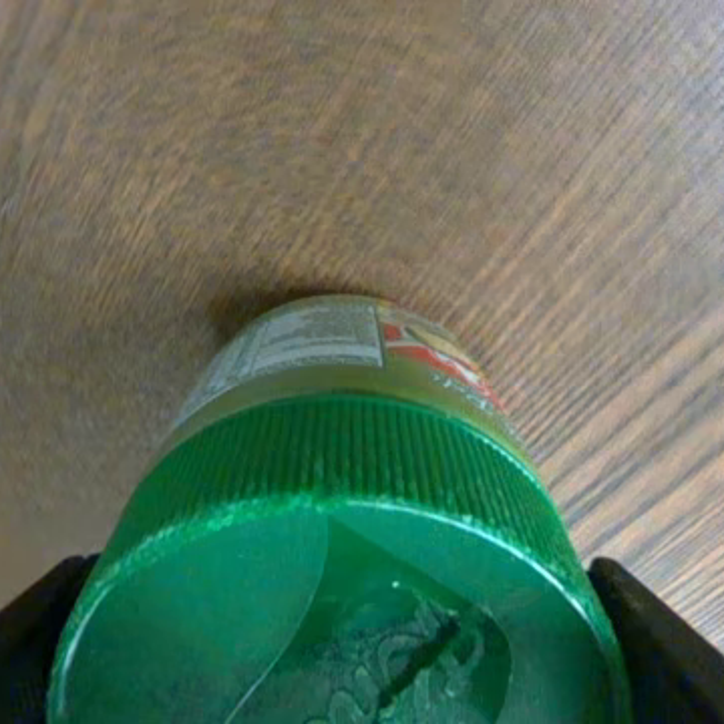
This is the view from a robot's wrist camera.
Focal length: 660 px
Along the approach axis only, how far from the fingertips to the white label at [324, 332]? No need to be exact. 1 in
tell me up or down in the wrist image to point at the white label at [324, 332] up
